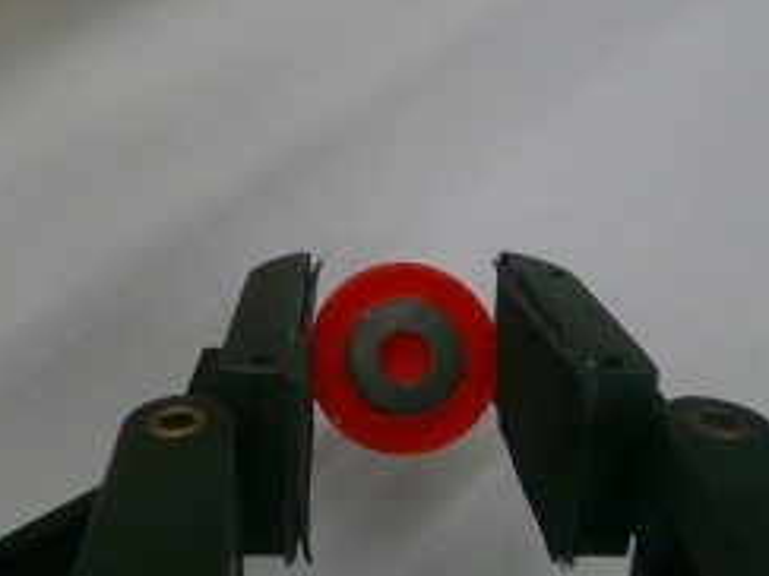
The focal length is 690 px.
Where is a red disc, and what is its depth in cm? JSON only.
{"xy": [393, 435], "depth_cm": 9.1}
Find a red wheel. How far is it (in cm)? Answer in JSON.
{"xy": [403, 337], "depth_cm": 9.2}
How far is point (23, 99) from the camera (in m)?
0.170
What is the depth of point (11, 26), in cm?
18.1
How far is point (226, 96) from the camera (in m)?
0.173
